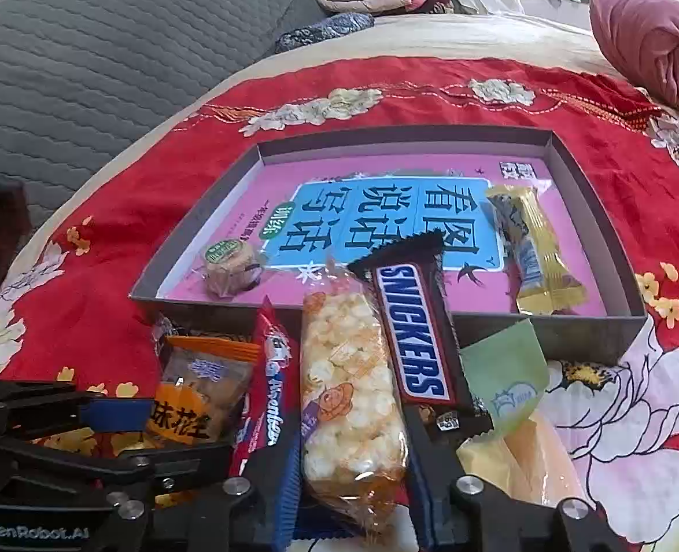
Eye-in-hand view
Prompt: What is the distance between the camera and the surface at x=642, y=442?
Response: It's roughly 103 mm from the lens.

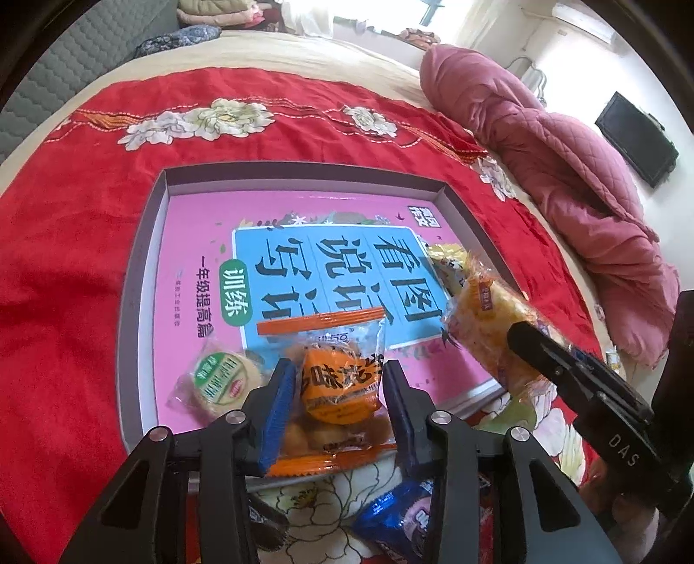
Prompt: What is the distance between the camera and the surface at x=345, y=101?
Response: It's roughly 387 mm from the lens.

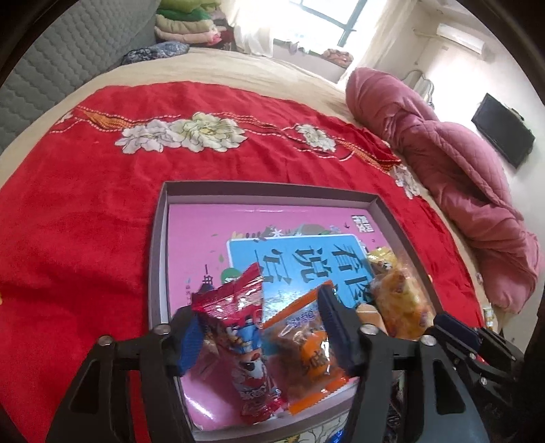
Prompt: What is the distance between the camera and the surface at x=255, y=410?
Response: It's roughly 109 mm from the lens.

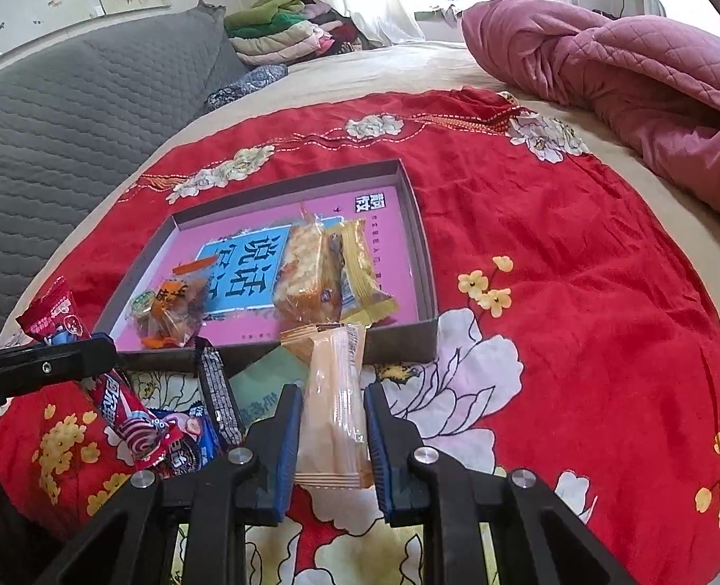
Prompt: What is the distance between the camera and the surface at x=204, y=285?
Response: It's roughly 246 mm from the lens.

